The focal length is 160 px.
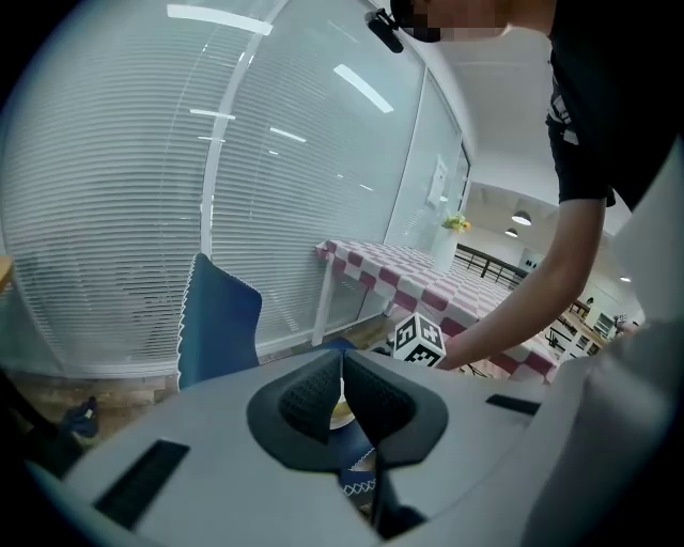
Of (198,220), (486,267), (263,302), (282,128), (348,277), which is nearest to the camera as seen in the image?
(198,220)

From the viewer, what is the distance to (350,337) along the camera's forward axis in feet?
4.295

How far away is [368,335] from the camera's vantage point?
1377mm

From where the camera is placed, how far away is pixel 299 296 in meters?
0.918

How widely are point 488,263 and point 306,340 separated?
10.157ft

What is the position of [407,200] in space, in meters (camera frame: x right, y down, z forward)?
(0.527, -0.584, 1.218)

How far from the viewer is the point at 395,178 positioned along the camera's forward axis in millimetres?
1034

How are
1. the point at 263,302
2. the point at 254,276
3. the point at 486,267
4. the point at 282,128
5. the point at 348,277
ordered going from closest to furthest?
the point at 282,128 < the point at 254,276 < the point at 263,302 < the point at 348,277 < the point at 486,267

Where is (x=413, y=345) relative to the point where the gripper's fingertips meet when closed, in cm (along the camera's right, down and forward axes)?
(9.8, 6.2, 11.2)

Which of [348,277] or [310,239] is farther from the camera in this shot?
[348,277]

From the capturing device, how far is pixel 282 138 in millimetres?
515

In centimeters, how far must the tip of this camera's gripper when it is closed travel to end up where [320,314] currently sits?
92.4

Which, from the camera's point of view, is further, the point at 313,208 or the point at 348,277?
the point at 348,277

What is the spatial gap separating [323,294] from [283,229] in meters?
0.440

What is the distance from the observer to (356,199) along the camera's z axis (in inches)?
35.16

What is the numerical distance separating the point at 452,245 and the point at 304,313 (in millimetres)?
980

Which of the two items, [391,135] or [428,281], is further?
[391,135]

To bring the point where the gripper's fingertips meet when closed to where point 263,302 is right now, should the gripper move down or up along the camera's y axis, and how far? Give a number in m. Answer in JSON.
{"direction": "down", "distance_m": 0.115}

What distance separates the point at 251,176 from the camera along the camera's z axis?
0.514m

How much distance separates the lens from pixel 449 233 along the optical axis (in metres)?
0.786

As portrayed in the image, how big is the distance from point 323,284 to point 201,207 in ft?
2.283

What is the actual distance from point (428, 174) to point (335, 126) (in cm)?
107.6

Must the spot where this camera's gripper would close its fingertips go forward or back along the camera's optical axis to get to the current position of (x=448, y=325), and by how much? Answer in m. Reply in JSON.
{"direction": "forward", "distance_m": 0.321}

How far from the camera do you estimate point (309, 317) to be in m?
1.046

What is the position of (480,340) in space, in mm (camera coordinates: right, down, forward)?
(245, 126, 225)

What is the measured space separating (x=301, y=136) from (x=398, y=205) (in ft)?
2.791

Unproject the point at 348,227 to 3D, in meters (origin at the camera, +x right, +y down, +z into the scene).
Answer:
(0.030, -0.263, 0.945)
